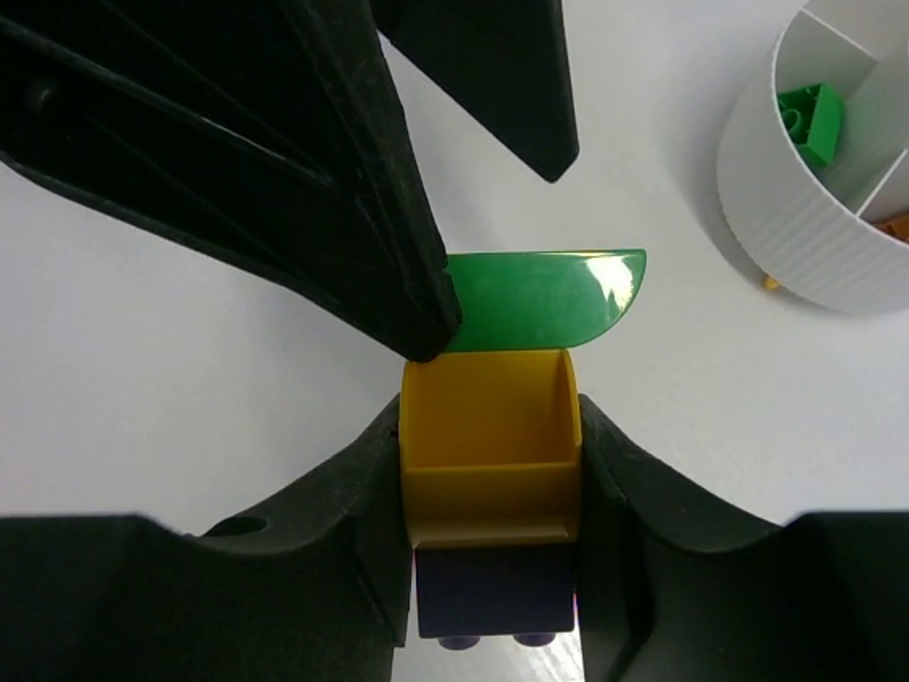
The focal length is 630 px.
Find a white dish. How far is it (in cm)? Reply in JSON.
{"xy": [813, 256], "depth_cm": 28.0}
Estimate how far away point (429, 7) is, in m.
0.168
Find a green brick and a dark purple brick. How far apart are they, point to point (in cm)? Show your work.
Green brick: pixel (543, 300), depth ~ 12.3 cm
Dark purple brick: pixel (493, 593), depth ~ 12.2 cm
Difference across the image ~ 5.8 cm
Depth difference = 12.3 - 12.2 = 0.1 cm
Distance = sqrt(difference across the image**2 + depth difference**2) = sqrt(5.8**2 + 0.1**2) = 5.8 cm
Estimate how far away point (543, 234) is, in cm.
34.1
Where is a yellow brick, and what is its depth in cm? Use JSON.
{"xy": [490, 474], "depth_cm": 11.0}
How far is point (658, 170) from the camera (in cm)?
35.6
